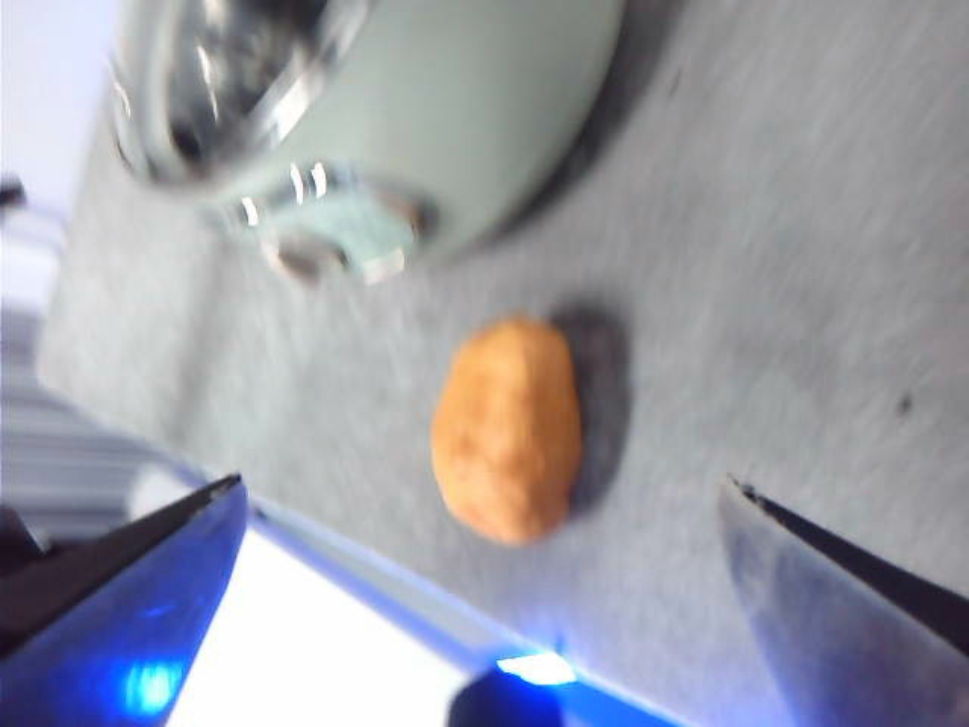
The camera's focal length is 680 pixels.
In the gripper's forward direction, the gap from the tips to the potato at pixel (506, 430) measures 124mm.
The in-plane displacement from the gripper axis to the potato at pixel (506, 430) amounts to 4mm right and 50mm down.
